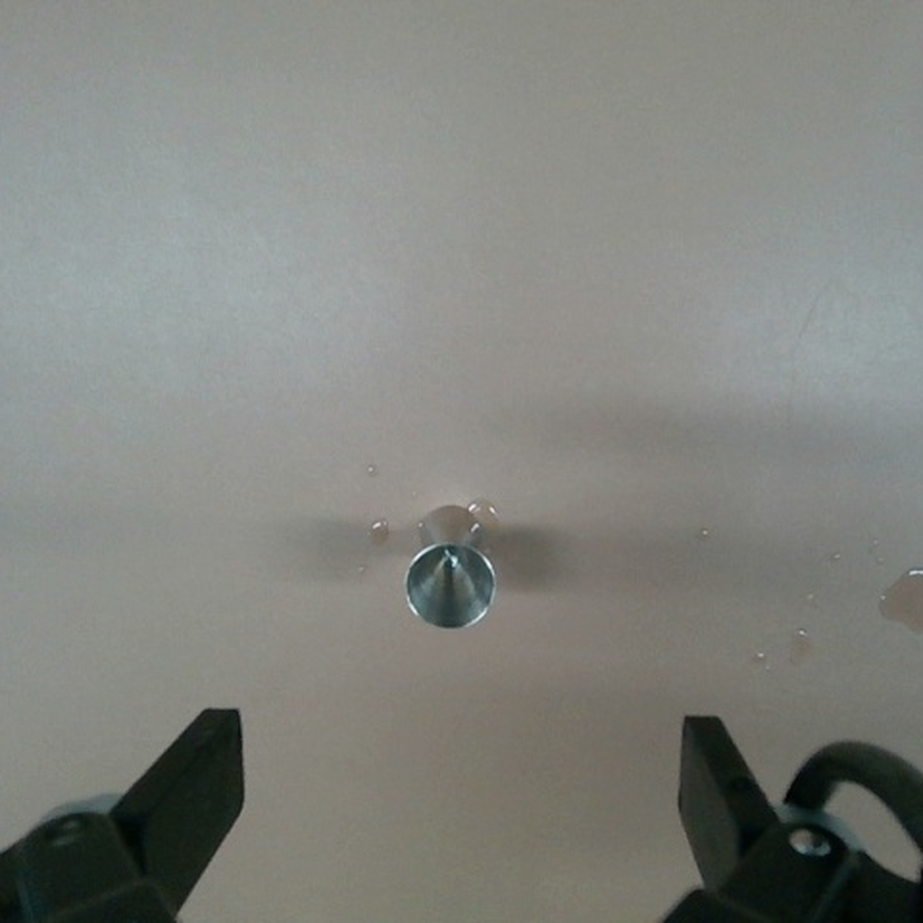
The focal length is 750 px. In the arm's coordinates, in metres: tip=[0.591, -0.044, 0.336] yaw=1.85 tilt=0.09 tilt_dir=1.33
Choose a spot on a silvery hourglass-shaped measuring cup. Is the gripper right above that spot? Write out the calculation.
Silvery hourglass-shaped measuring cup: pixel (450, 581)
Going straight down, the gripper lands at: (454, 496)
Offset right in the picture ≈ -0.004 m
Offset up in the picture ≈ -0.028 m
Picture right, in the arm's axes = (cos(yaw), sin(yaw)) = (cos(1.85), sin(1.85)) = (-0.276, 0.961)
Picture up, in the arm's axes = (-sin(yaw), cos(yaw)) = (-0.961, -0.276)
Move = offset right × picture right + offset up × picture up = -0.004 × (-0.276, 0.961) + (-0.028) × (-0.961, -0.276) = (0.028, 0.004) m
New position = tip + move = (0.591, -0.044) + (0.028, 0.004) = (0.619, -0.040) m
Length of the move = √(0.028² + 0.004²) = 0.028 m
Lined up (within 0.02 m)? 0.028 ≥ 0.02, so no
